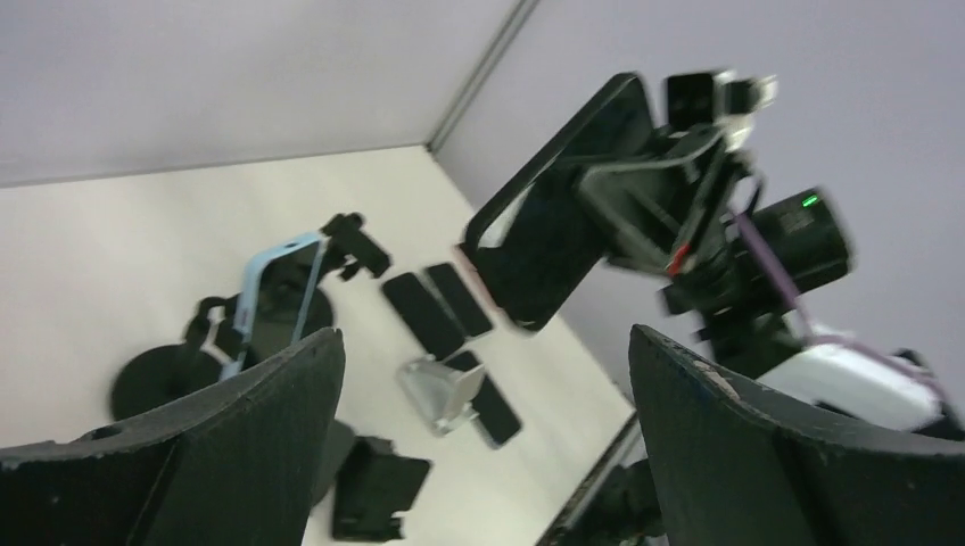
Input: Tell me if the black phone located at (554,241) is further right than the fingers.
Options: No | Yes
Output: Yes
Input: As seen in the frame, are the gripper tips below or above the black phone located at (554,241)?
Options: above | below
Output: below
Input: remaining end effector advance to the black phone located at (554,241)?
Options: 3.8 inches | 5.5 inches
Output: 3.8 inches
